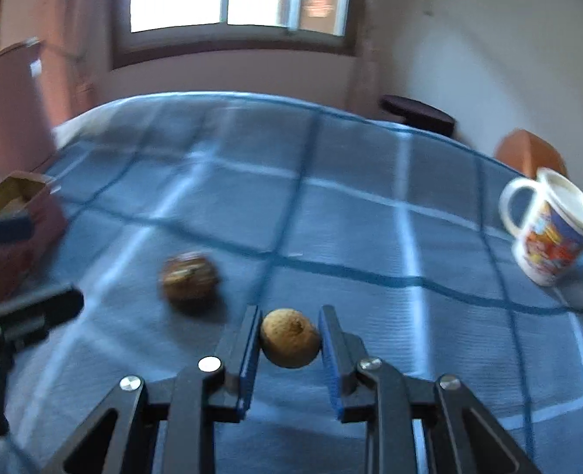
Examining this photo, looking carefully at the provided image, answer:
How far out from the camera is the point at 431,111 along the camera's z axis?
5.476 ft

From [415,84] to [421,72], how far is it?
135mm

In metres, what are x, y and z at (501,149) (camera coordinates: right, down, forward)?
(1.368, -0.580, 1.258)

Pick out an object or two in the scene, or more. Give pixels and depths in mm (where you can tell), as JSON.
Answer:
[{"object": "printed mug", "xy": [550, 231]}, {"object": "small tan fruit", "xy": [290, 343], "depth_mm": 99}, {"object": "pink kettle", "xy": [4, 105]}, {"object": "dark brown mottled fruit", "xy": [189, 281], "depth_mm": 140}, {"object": "tin box", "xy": [13, 191]}]

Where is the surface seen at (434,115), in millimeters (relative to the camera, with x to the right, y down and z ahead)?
(1053, -902, 1600)

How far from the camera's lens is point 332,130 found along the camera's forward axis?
11.08 inches

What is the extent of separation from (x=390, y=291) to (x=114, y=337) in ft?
0.59

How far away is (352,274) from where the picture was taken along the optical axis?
181 mm

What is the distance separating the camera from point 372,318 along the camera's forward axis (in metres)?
0.15

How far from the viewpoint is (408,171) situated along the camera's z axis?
0.861ft

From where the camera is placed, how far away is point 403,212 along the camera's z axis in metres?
0.24

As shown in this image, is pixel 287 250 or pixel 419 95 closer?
pixel 287 250

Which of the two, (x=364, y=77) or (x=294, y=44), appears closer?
(x=294, y=44)

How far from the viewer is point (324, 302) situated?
0.16 metres

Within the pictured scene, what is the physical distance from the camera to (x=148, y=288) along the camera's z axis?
0.15 meters

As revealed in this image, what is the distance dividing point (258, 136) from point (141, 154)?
148 mm

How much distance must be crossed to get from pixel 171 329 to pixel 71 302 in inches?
2.61

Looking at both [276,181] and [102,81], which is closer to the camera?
[276,181]
